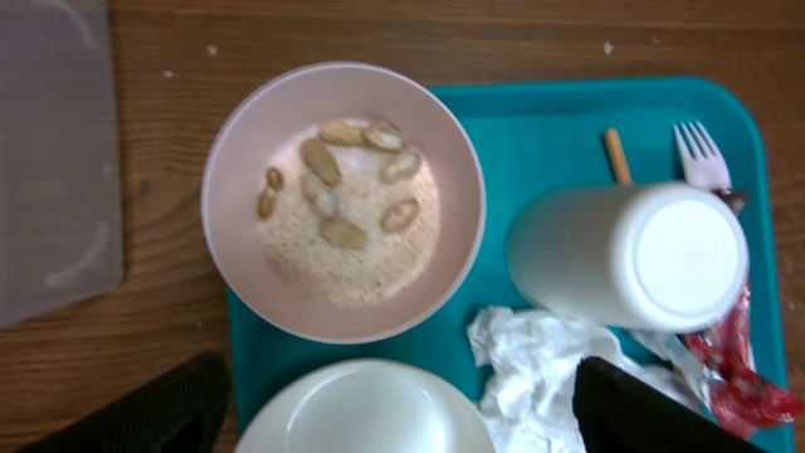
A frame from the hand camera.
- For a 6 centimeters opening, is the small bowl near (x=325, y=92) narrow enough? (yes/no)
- No.
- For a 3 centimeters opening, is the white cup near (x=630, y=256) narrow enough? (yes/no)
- No.
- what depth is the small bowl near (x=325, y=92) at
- The depth is 18.9 centimeters.
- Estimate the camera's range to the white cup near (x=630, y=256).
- It's roughly 14.9 centimeters from the lens.
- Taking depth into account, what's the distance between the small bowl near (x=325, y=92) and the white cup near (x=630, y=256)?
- Looks like 14.6 centimeters.
